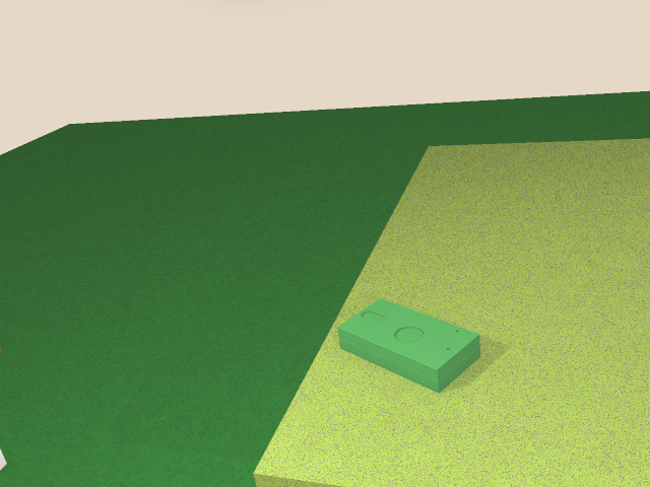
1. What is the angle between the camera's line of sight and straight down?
Roughly 65 degrees
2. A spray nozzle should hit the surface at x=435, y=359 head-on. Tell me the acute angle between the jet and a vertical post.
Roughly 0 degrees
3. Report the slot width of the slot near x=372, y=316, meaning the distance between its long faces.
Roughly 1.0 inches
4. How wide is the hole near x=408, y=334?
Roughly 2.0 inches
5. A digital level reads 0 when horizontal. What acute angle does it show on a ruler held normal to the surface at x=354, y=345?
Roughly 0 degrees
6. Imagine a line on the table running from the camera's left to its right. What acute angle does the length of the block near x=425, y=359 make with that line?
Roughly 45 degrees
